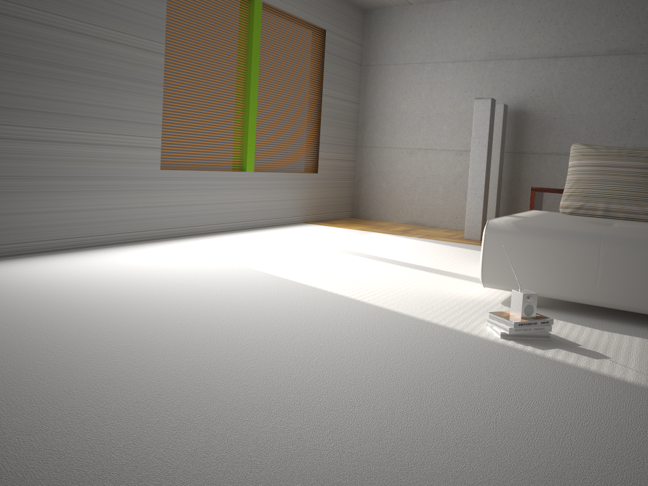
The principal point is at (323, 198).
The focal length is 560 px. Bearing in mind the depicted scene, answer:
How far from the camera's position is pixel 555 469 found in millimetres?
1594

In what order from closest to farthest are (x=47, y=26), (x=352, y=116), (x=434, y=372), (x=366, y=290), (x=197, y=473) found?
1. (x=197, y=473)
2. (x=434, y=372)
3. (x=366, y=290)
4. (x=47, y=26)
5. (x=352, y=116)

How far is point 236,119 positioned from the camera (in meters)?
6.41

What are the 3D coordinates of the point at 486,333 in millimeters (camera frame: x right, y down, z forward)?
(842, 697, 2890)

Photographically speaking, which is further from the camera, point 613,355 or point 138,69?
point 138,69

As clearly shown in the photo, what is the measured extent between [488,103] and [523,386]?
192 inches

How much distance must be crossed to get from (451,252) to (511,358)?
309cm

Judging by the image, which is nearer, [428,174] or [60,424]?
[60,424]

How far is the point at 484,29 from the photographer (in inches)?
295

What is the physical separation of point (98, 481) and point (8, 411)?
0.54 metres

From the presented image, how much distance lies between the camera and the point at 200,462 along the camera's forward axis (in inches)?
60.0

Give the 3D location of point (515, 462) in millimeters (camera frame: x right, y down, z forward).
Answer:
(554, 764, 1619)

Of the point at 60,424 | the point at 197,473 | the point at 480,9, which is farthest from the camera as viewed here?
the point at 480,9

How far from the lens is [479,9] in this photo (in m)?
7.53

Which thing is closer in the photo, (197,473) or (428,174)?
(197,473)

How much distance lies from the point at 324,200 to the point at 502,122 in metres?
2.59

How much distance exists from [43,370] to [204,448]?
33.7 inches

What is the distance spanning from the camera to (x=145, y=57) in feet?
16.4

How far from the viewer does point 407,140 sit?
8117 millimetres

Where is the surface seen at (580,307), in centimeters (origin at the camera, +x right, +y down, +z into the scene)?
(164, 70, 358)

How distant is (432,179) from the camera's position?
26.0 feet

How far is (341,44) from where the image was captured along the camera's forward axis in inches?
311

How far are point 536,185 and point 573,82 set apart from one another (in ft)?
4.42
